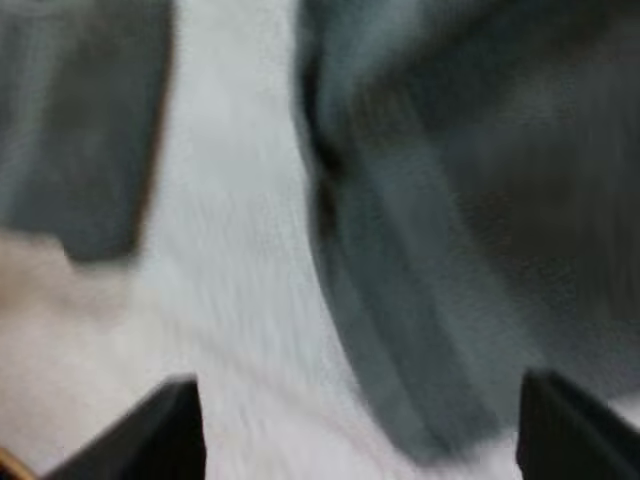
Prompt: How far from the camera would you say the folded towel seen at <80, 130> is?
Response: 30 centimetres.

Prompt: Is it the surface at <92, 400> or the surface at <429, 198> that's closer to the camera?
Response: The surface at <429, 198>.

Prompt: Is the surface at <266, 382> or is the surface at <540, 20> the farther one from the camera?
Response: The surface at <266, 382>.

Prompt: Please report the distance between the lens and the surface at <513, 367>.
Response: 24 centimetres.

Prompt: the surface at <613, 47> further than 50 centimetres from cam
True or false?
Response: False.

Prompt: Looking at this photo, what's the depth of the surface at <194, 72>?
Response: 29 centimetres.

Prompt: Work out how far the surface at <194, 72> is from the folded towel seen at <80, 130>.
Response: 6 centimetres.

Prompt: How much distance lies between the surface at <266, 382> and the surface at <540, 20>, point to point?
Response: 19 centimetres.

